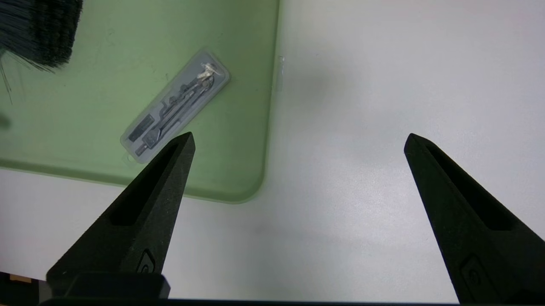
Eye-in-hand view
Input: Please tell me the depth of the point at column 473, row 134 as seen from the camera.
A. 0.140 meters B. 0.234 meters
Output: B. 0.234 meters
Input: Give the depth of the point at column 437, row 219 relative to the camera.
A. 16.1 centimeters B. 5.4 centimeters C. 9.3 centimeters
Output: C. 9.3 centimeters
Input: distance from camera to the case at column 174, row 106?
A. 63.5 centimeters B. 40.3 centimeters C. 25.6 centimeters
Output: C. 25.6 centimeters
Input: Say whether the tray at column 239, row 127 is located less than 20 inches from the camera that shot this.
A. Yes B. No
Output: A. Yes
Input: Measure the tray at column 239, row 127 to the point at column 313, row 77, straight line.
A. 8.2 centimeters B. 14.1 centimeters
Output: A. 8.2 centimeters
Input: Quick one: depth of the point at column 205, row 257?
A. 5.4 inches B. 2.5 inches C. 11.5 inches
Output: C. 11.5 inches
